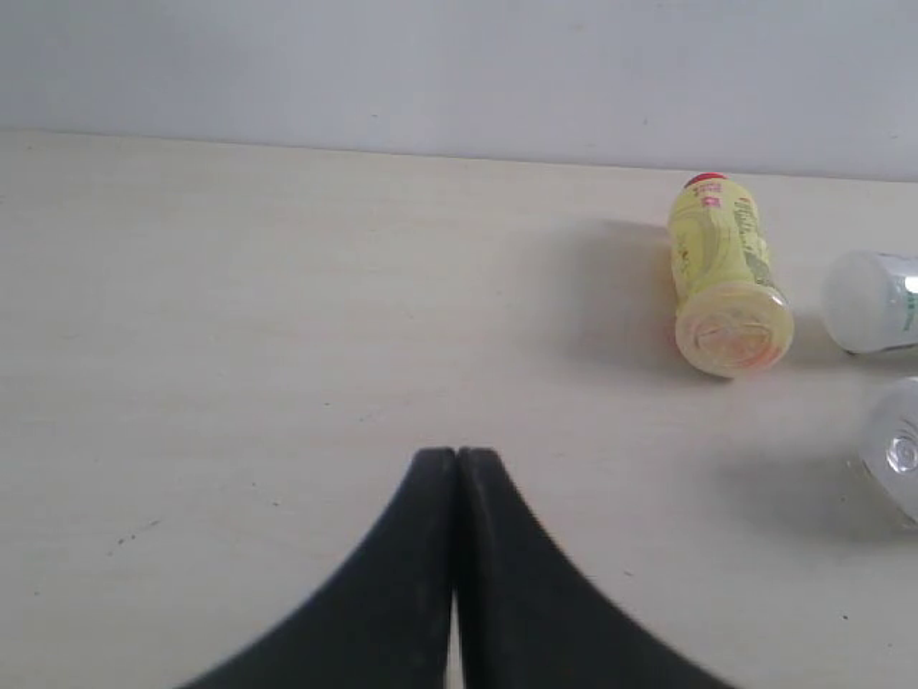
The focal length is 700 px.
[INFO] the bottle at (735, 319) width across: 56 millimeters.
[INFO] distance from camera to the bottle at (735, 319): 381 millimeters.
